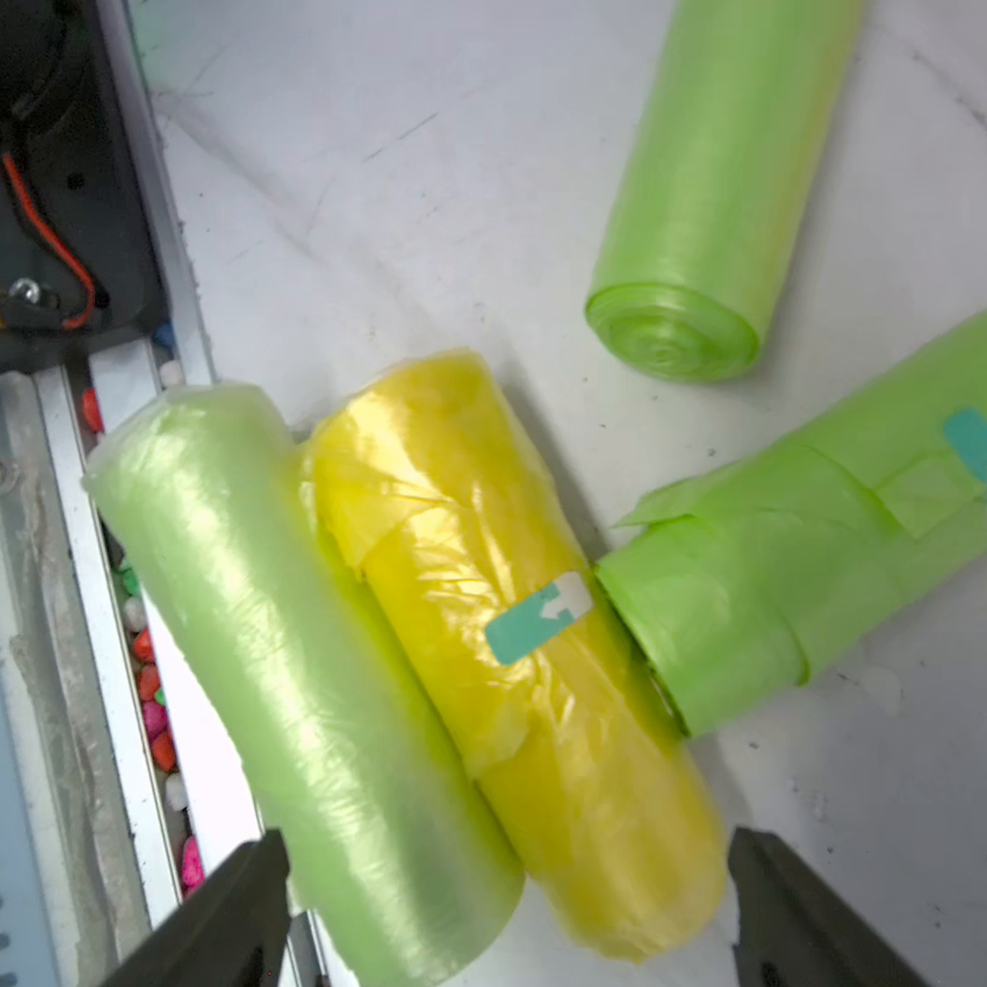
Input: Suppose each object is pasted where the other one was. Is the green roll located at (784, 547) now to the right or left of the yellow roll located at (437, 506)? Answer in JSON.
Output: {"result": "left"}
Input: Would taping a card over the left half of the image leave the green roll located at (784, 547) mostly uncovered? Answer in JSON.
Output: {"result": "yes"}
